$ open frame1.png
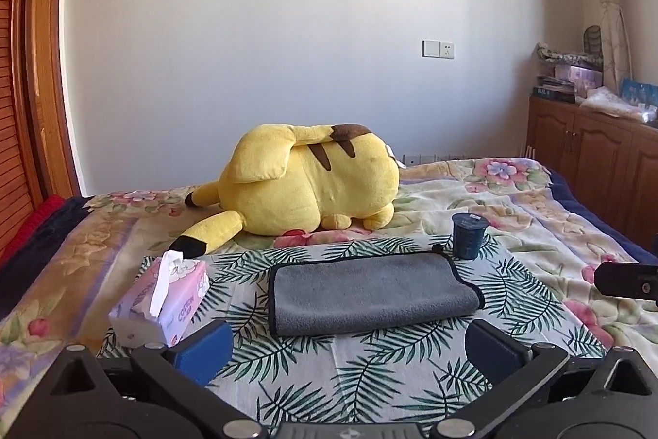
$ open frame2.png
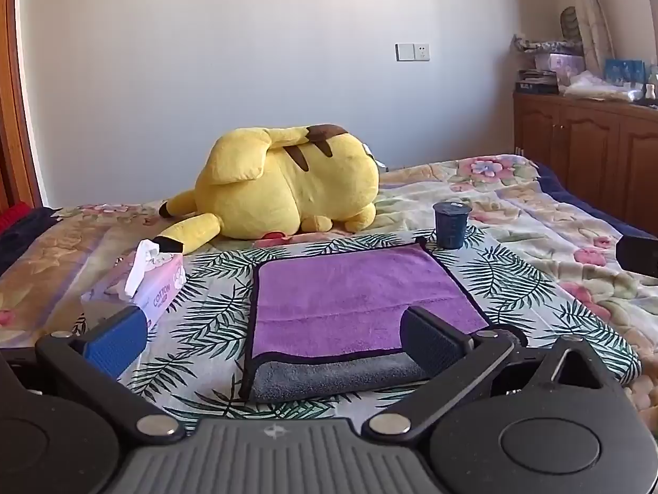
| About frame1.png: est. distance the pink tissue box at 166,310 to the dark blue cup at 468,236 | 47.7 centimeters |
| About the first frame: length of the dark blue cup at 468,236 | 8.2 centimeters |
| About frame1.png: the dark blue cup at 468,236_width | 5.8 centimeters |
